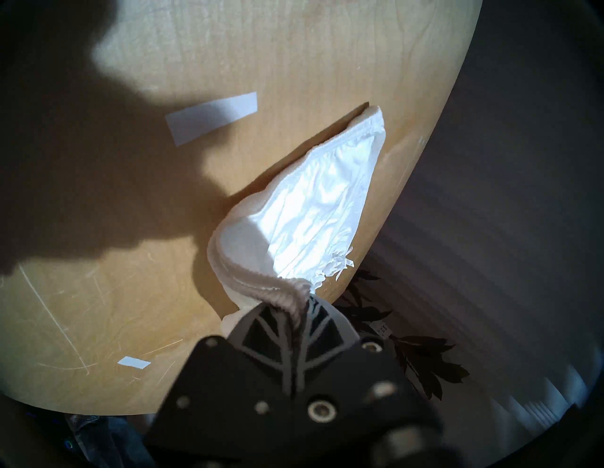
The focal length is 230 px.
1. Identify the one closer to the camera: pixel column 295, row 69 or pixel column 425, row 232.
Pixel column 295, row 69
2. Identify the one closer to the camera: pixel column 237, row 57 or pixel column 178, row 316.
Pixel column 237, row 57
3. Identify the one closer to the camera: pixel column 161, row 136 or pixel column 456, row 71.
Pixel column 161, row 136
